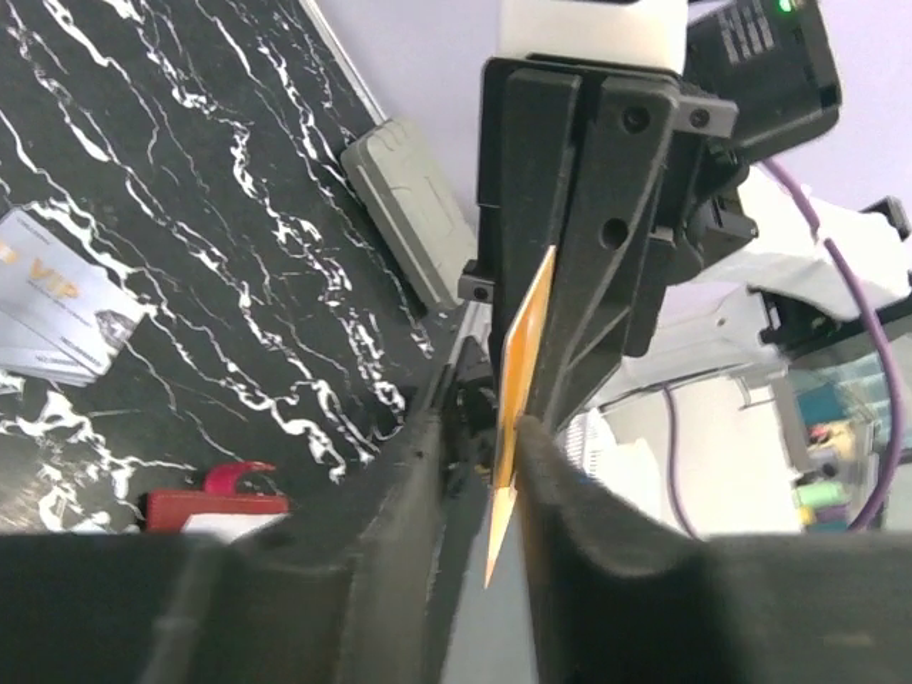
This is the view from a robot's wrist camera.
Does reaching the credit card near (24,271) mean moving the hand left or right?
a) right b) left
b)
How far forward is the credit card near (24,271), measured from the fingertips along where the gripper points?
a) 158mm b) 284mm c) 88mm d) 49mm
a)
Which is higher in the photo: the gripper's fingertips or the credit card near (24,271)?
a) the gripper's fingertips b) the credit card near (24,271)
b)
